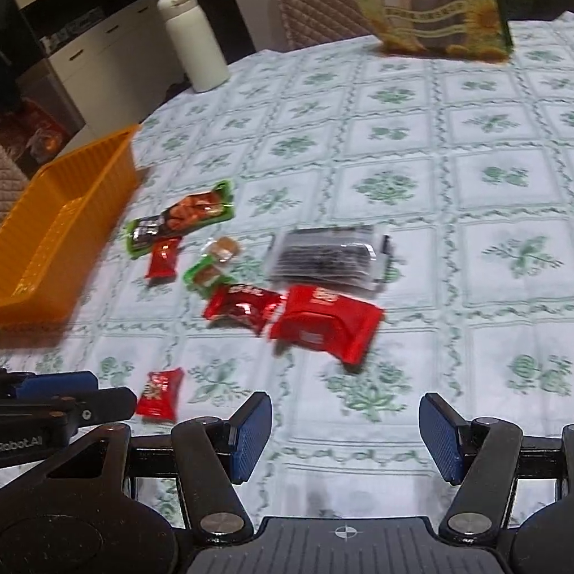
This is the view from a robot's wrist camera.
Operator: How far apart, point to point, are the dark snack stick packet at [200, 209] and the red snack packet at [319, 318]? Measure in meters. Digits only.
Robot: 0.19
Operator: Please work out how wide the red snack packet at [319, 318] is. Measure in meters. Digits only.
Robot: 0.04
Operator: What is the distance between the camera and the red snack packet at [319, 318]? Measure in meters. Digits only.
Robot: 0.25
Operator: What's your best estimate of how long the red snack packet at [319, 318] is? Measure in meters. Digits only.
Robot: 0.06
